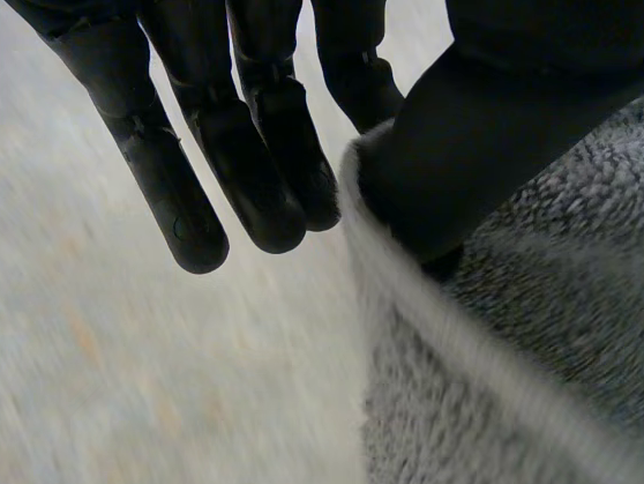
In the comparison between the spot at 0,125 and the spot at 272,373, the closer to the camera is the spot at 272,373.
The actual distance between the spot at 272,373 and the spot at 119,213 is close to 34.6cm.
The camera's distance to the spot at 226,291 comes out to 67.3cm.
